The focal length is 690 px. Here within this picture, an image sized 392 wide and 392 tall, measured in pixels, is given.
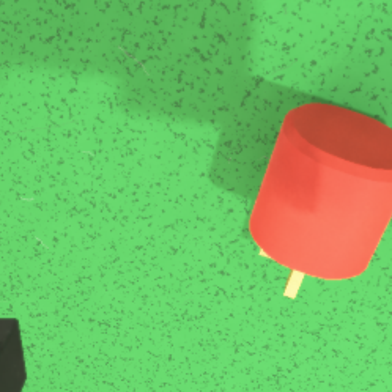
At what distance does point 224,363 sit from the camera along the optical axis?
1.015 feet

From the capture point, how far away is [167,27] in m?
0.240

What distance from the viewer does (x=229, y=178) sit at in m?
0.263

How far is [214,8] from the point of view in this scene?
23.3 centimetres

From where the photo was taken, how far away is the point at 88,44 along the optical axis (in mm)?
250

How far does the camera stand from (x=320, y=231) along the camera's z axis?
21.3cm

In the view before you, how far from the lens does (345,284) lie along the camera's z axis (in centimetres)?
27.4

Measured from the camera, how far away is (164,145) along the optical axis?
0.262 metres

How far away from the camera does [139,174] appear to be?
0.889 feet
